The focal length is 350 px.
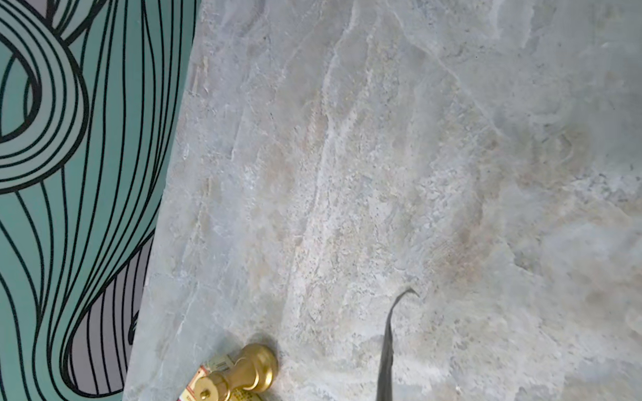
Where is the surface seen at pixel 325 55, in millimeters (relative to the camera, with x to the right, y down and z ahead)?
(5, -79, 224)

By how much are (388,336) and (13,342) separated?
0.279 meters

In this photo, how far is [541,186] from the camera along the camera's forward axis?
0.513 feet

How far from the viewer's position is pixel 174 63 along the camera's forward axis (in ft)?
1.093

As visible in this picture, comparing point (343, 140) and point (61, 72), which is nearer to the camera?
point (343, 140)

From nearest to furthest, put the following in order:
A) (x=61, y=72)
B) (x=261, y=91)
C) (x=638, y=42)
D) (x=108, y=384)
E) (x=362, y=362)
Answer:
(x=638, y=42)
(x=362, y=362)
(x=261, y=91)
(x=61, y=72)
(x=108, y=384)

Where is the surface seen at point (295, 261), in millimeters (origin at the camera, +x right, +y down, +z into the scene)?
(-14, 37, 225)

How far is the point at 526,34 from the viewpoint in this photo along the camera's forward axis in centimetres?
16.6

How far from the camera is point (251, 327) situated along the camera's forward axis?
24.0 centimetres

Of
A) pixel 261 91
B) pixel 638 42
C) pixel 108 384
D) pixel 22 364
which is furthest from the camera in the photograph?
pixel 108 384

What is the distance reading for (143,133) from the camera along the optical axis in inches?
12.94

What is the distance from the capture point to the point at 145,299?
293 millimetres

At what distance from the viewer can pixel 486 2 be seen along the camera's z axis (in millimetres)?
177

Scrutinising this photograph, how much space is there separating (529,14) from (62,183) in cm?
31.8

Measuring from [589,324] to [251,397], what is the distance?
20.1 cm

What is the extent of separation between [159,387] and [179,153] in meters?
0.166

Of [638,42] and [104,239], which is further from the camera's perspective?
[104,239]

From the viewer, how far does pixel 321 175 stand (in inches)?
8.66

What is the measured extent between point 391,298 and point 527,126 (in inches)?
4.30

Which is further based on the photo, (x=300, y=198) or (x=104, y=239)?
(x=104, y=239)

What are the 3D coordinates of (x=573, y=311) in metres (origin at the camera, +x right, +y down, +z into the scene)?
(0.118, 0.049, 0.145)

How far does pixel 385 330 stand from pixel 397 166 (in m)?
0.087

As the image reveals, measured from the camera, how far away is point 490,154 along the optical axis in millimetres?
170
